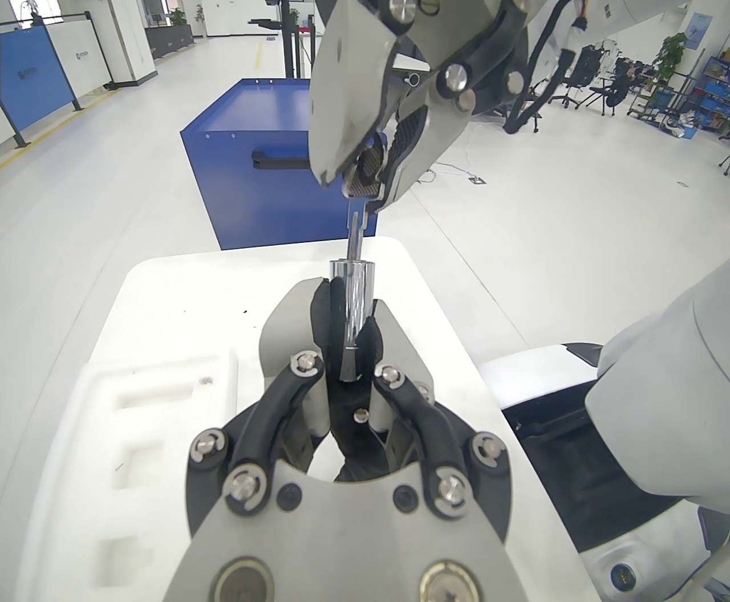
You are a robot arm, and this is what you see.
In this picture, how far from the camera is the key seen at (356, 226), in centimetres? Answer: 11.1cm
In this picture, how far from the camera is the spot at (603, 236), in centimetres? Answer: 190.1cm
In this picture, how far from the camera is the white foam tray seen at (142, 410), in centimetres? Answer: 33.8cm
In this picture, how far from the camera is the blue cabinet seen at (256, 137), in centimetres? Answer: 52.9cm
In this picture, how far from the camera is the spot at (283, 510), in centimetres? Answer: 5.6cm
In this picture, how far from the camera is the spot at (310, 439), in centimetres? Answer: 9.2cm
